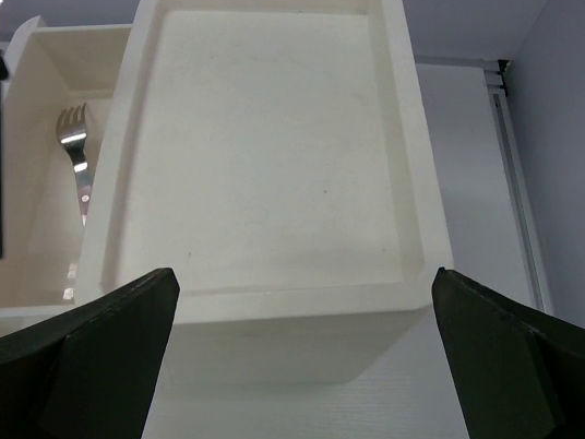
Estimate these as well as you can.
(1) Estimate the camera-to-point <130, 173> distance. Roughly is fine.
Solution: Roughly 10 inches.
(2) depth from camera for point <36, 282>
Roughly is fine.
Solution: Roughly 12 inches.
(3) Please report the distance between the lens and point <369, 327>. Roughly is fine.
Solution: Roughly 8 inches.
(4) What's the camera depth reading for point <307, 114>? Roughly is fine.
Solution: Roughly 11 inches.
